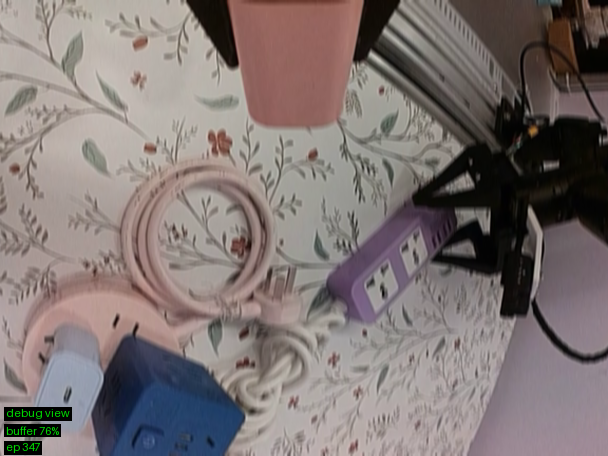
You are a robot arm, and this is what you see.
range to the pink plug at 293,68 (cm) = 7.1
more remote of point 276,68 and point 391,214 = point 391,214
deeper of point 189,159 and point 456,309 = point 456,309
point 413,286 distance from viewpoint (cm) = 37.6
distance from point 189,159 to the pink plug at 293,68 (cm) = 16.9
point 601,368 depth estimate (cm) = 46.5
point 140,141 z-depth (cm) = 20.4
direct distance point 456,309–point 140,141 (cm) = 41.9
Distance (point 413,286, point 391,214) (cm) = 9.0
